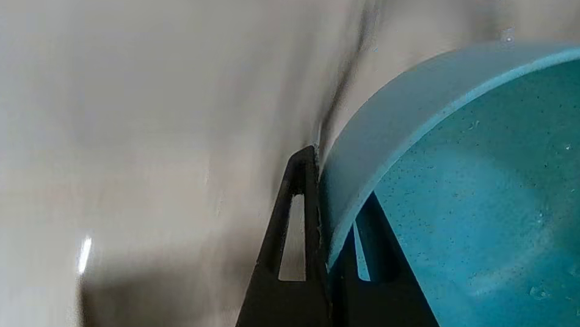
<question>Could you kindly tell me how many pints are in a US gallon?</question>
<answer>Eight pints</answer>
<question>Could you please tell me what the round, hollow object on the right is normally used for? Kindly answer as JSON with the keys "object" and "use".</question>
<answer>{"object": "bowl", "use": "holding or serving food"}</answer>
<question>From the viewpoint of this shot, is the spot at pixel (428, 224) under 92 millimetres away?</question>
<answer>No</answer>
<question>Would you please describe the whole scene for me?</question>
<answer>A black two-fingered gripper reaches up from the bottom of the view, with its fingers on either side of the rim of a blue bowl. The bowl fills much of the right side, and behind it is a blurry, pale greyish surface with some darker streaks and a bright glint at the lower left.</answer>
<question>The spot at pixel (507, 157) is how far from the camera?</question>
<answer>152 millimetres</answer>
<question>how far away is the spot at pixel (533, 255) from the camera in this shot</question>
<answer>161 millimetres</answer>
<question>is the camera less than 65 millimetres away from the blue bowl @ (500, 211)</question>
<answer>No</answer>
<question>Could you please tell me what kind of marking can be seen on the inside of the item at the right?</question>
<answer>It is dotted with small dark speckles.</answer>
